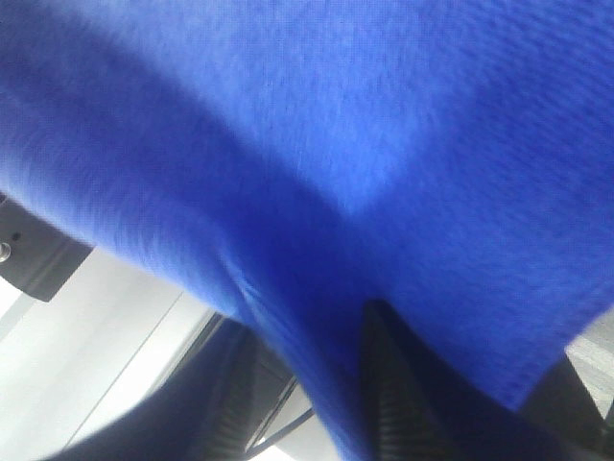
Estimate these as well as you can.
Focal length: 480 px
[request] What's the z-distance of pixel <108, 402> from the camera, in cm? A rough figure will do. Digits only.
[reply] 31
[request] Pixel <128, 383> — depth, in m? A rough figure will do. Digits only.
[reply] 0.31
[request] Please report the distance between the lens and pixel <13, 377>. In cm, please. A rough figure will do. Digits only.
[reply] 30
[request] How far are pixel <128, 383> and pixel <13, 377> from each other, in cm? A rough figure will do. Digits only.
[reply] 7
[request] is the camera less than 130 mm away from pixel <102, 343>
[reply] Nope
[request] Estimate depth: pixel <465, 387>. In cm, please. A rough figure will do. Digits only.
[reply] 8
